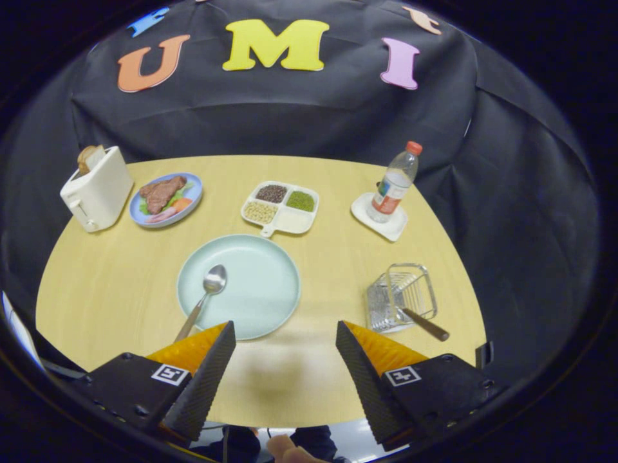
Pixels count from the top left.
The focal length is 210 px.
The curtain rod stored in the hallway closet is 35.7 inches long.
Q1. Depth estimate for the point at (205, 292), please.
A1. 11.9 inches

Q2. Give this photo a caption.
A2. A gripper reaches over a round wooden table set with dishes, a toaster and a bottle.

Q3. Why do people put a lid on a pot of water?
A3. A lid traps heat so the water boils faster.

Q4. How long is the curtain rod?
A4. The curtain rod is 35.7 inches long.

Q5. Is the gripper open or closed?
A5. It is open.

Q6. Report the depth value at pixel (266, 170).
A6. 23.6 inches

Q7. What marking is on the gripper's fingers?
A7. Each side of the gripper has a square black-and-white marker on it.

Q8. Can you tell if pixel (302, 126) is closer to the camera than pixel (376, 323)?
A8. no

